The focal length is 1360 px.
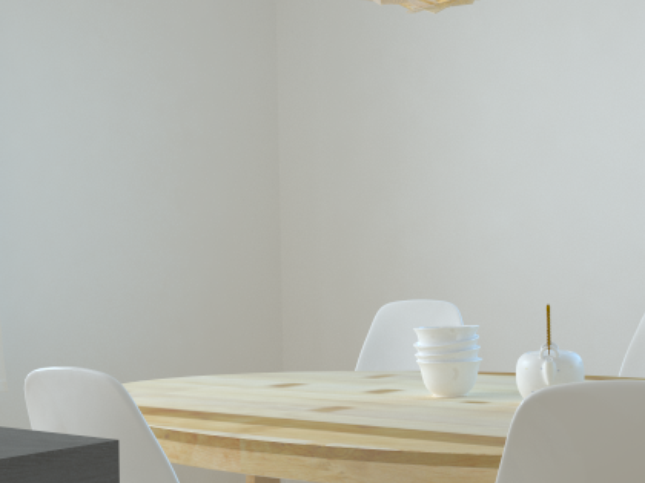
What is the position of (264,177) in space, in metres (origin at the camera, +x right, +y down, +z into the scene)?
(-0.24, -0.27, 5.73)

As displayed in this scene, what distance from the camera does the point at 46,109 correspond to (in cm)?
500

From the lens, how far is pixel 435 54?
204 inches

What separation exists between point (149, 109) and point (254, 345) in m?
1.07

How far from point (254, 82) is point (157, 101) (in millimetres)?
515

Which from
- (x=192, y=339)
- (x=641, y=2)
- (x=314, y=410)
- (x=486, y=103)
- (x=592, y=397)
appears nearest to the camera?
(x=592, y=397)

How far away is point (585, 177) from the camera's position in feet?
15.4

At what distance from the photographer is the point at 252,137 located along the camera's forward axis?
5.69 metres

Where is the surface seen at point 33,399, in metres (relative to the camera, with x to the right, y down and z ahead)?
(-0.46, 0.25, 2.27)

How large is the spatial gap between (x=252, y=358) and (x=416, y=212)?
38.1 inches

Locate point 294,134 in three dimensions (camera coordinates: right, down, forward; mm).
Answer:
(-116, -451, 5727)

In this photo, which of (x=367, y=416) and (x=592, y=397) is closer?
(x=592, y=397)

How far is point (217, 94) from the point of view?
219 inches

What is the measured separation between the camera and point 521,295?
490cm

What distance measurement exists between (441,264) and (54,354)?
1.44 meters

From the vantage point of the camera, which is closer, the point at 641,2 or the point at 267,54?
the point at 641,2

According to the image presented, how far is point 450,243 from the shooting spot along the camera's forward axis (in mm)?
5137

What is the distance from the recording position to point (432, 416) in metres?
2.76

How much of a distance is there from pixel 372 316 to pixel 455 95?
96 centimetres

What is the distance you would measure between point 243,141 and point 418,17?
93 centimetres

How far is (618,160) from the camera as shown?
460 centimetres

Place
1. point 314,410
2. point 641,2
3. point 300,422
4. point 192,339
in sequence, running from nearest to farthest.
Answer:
point 300,422 → point 314,410 → point 641,2 → point 192,339

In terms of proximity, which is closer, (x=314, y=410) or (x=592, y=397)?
(x=592, y=397)
